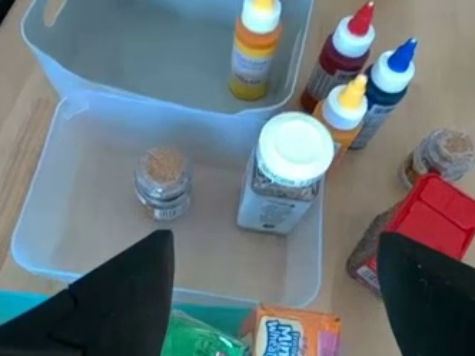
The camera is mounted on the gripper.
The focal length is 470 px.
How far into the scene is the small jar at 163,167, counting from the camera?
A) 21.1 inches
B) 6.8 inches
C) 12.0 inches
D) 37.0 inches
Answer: C) 12.0 inches
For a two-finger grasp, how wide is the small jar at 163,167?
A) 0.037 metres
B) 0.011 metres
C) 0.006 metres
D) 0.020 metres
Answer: A) 0.037 metres
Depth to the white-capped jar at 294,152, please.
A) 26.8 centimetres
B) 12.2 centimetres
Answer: A) 26.8 centimetres
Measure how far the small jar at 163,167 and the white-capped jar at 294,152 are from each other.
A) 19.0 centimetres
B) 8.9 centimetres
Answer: B) 8.9 centimetres
